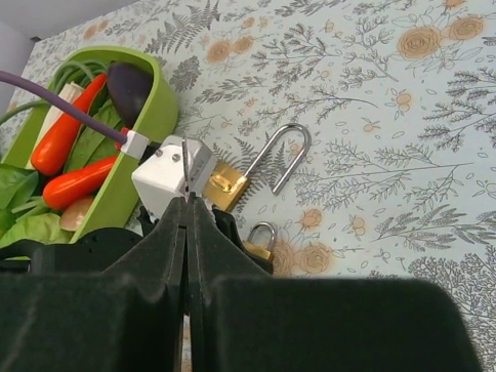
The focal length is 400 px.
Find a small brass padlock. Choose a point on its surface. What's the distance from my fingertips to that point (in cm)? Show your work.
Where the fingertips would meet: pixel (188, 204), depth: about 14.9 cm
Small brass padlock: pixel (265, 252), depth: about 40.1 cm
Forward = object depth - fingertip depth = 40.1 - 14.9 = 25.2 cm
Right of the fingertips: about 7.5 cm
Down from the fingertips: about 8.1 cm
Distance = sqrt(forward^2 + right^2 + down^2) = sqrt(25.2^2 + 7.5^2 + 8.1^2) = 27.5 cm
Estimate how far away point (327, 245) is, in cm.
37.4
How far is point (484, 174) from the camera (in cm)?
32.3
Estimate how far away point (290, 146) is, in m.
0.44
